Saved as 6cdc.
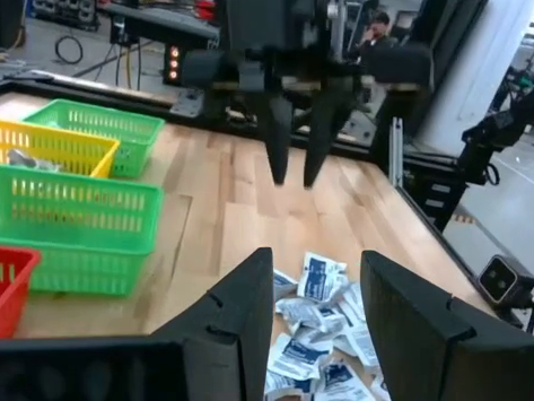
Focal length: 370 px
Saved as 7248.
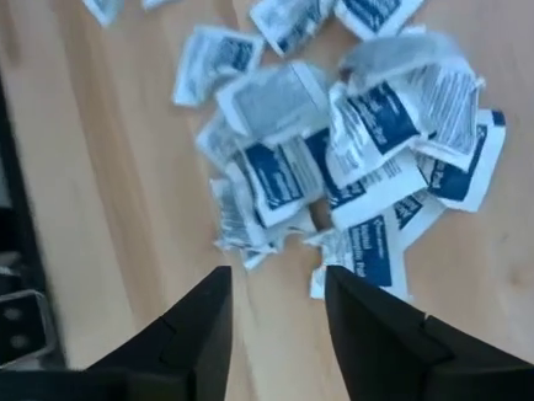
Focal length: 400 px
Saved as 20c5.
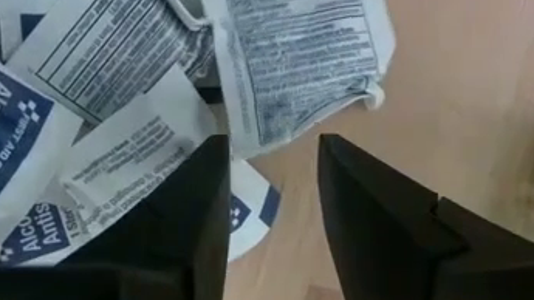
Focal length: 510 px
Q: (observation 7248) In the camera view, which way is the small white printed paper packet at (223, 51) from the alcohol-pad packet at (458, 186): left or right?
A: left
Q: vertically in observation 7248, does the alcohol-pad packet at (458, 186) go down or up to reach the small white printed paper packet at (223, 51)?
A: up
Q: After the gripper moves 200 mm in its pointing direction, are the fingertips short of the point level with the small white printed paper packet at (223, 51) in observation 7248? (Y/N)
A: N
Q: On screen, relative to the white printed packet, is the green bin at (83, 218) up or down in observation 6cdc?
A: up
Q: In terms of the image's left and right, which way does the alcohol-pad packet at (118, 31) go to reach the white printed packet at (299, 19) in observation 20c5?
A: right
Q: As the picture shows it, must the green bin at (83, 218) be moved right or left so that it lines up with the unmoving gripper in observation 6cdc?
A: right
